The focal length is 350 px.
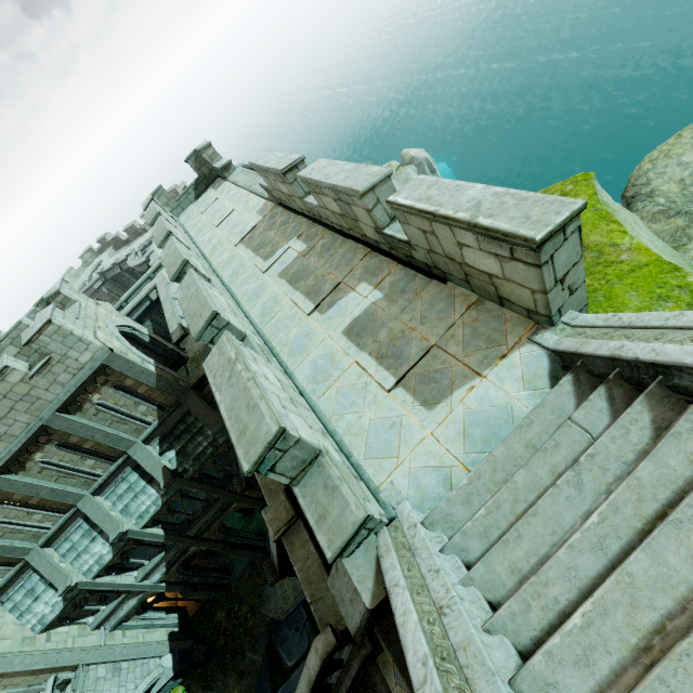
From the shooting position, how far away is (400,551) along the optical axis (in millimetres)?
3291

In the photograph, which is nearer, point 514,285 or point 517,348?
point 514,285

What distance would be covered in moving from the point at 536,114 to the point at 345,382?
5909cm

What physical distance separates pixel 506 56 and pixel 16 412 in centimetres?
9170

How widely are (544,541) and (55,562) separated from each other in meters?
20.8

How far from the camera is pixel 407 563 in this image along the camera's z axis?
10.2 ft

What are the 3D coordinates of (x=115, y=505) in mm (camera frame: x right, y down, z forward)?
(-10576, 7257, 15852)

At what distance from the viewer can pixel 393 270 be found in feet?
19.7

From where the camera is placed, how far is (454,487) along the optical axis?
3617 millimetres

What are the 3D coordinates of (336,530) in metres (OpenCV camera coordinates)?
(-0.10, 1.86, 3.51)

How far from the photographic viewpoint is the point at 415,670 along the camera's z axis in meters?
2.27

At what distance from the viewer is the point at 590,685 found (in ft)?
5.77

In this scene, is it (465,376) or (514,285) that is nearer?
(514,285)

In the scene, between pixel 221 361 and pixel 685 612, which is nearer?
pixel 685 612

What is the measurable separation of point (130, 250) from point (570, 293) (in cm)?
4275

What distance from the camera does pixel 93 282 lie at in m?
40.2

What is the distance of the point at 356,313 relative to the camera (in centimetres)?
590

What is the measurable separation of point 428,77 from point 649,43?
42184 mm

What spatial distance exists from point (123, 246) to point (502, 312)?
48.4 metres

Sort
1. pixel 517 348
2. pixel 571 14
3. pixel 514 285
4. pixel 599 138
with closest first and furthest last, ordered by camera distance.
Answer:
1. pixel 514 285
2. pixel 517 348
3. pixel 599 138
4. pixel 571 14

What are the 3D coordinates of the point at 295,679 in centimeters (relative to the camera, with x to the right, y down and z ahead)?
(-260, 1680, 1748)

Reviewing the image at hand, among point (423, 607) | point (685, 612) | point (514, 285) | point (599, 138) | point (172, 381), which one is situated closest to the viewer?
point (685, 612)

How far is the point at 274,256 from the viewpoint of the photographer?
28.3 feet
